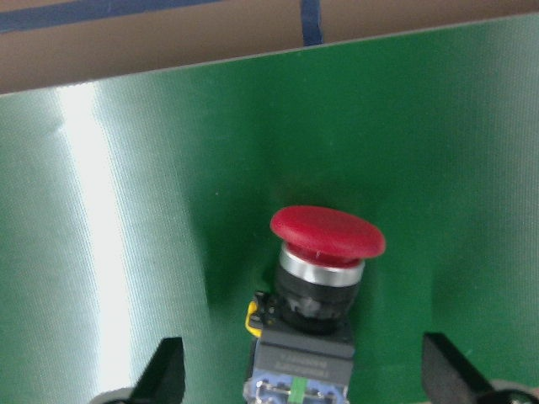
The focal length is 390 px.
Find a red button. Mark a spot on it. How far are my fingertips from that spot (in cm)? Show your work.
Where the fingertips would meet: pixel (300, 342), depth: about 16.0 cm
Red button: pixel (324, 236), depth: about 13.1 cm
Forward = object depth - fingertip depth = 13.1 - 16.0 = -2.9 cm
Right of the fingertips: about 0.6 cm
Down from the fingertips: about -4.6 cm
Straight-line distance = sqrt(forward^2 + right^2 + down^2) = sqrt((-2.9)^2 + 0.6^2 + (-4.6)^2) = 5.5 cm
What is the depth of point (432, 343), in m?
0.135
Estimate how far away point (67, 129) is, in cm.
14.5
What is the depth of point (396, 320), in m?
0.160
